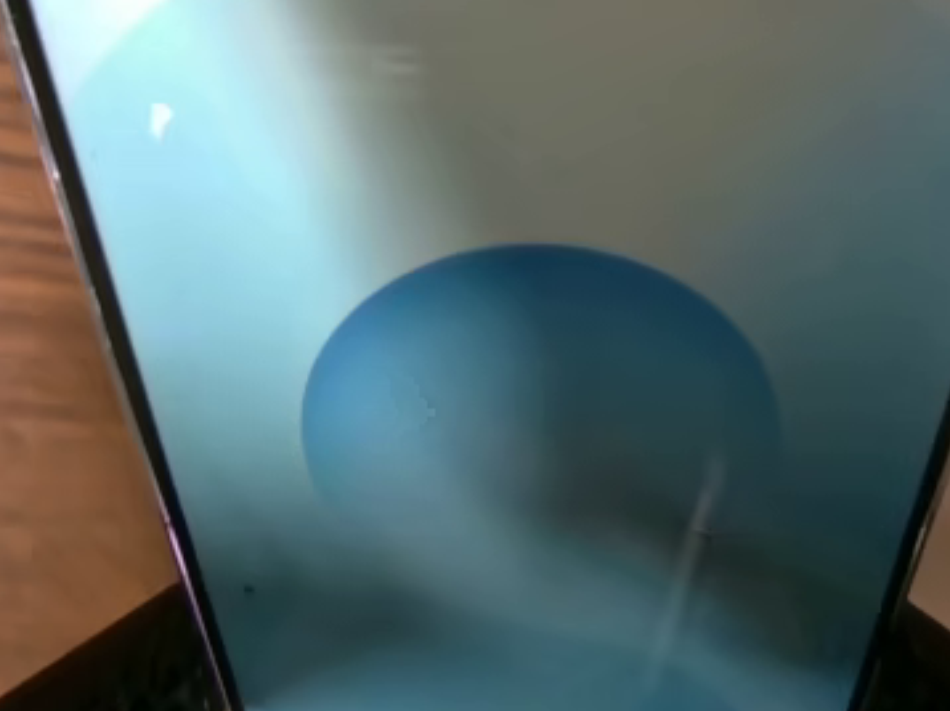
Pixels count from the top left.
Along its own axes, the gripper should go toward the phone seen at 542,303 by 0 inches to the right and 2 inches up.
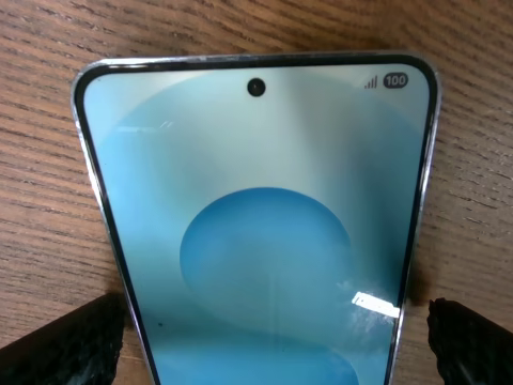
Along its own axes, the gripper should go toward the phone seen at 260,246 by 0 inches to the left and 1 inch up.
